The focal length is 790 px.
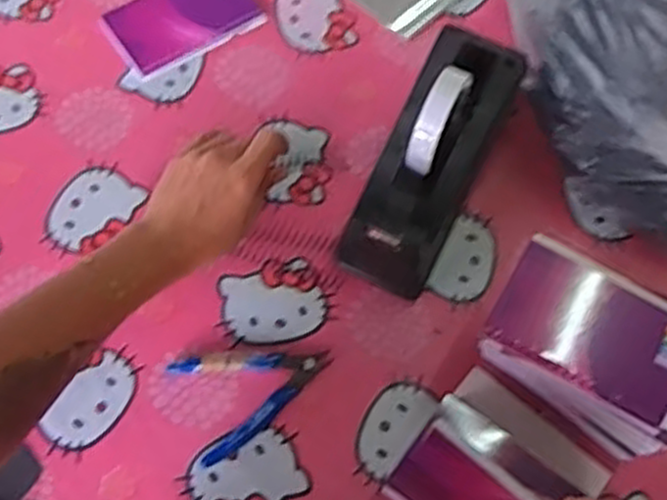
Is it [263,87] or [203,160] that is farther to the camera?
[263,87]

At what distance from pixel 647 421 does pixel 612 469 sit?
102 millimetres

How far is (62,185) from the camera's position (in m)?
0.697

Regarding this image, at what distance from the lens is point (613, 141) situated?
2.050ft

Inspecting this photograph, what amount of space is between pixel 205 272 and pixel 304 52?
24.1 cm

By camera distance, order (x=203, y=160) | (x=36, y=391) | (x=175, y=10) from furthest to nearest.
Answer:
(x=175, y=10)
(x=203, y=160)
(x=36, y=391)

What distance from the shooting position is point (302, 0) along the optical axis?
0.777 m

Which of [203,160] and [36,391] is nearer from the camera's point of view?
[36,391]

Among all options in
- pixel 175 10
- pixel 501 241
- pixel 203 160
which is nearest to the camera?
pixel 203 160

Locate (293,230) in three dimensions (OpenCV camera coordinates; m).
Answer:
(-0.034, -0.016, 0.677)

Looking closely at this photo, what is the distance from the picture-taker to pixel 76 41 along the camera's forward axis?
75.9 centimetres

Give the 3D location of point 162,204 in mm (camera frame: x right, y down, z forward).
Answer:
(-129, -34, 601)

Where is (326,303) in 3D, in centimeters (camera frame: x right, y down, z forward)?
(-0.5, 4.5, 65.1)

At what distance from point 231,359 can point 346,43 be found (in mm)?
329

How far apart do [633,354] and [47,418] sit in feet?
1.419

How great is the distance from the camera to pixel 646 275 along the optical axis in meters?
0.669

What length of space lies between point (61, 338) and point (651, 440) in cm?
39.0

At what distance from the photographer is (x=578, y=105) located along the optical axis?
2.068 feet

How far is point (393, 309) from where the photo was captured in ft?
2.133

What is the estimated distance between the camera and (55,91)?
73.6cm

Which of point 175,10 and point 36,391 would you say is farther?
point 175,10

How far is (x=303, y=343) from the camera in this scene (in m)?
0.639

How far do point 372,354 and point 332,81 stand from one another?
10.57 inches
